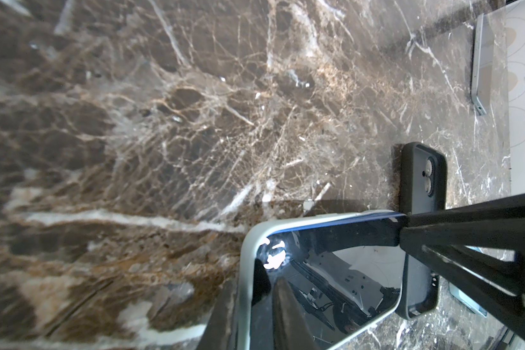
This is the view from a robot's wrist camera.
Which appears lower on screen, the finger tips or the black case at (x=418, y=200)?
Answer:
The finger tips
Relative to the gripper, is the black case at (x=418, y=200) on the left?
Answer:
Nope
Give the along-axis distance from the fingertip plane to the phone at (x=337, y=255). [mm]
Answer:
31
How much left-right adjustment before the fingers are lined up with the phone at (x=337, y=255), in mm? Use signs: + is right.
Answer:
50
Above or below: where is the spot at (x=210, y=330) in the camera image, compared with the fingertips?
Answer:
Below
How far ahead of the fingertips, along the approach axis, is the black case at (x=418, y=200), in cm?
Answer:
11.2
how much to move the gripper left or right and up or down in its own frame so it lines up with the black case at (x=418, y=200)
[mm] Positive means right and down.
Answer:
[162, 33]
